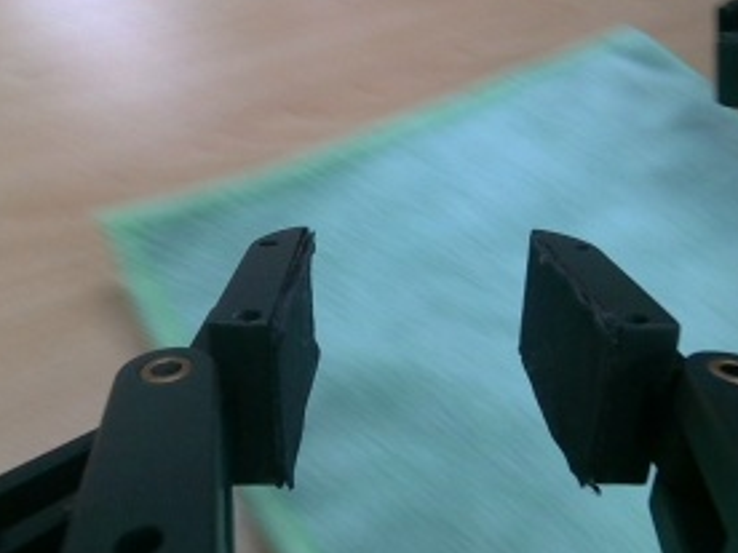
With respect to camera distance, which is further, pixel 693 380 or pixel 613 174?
pixel 613 174

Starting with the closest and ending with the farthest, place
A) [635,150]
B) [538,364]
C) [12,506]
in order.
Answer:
[12,506] → [538,364] → [635,150]

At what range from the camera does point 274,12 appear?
0.235m

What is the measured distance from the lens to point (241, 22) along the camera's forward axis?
0.749 ft

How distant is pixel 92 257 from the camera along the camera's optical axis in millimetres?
162

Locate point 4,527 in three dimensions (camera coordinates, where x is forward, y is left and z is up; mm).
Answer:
(60, 38, -26)

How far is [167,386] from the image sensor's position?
0.068 meters

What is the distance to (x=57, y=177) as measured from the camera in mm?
175

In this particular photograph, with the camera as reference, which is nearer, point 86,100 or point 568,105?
point 86,100

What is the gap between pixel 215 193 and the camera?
0.180 metres

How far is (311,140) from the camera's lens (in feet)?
0.652

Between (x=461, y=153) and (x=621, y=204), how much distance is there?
0.197 ft

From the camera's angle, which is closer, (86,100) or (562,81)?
(86,100)

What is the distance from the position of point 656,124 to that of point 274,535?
0.211 metres

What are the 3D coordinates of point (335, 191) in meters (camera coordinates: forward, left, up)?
(0.188, 0.011, 0.027)

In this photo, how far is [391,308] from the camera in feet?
0.549

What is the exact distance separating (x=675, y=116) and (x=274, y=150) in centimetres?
16.7

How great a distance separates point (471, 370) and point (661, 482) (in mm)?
88

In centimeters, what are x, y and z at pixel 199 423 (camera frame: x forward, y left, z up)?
(6.1, 1.8, -1.6)

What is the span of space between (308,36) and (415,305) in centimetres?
12.5

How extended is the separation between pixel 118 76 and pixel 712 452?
207 mm

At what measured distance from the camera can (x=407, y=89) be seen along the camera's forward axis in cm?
22.1

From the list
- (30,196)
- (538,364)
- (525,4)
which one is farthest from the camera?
(525,4)
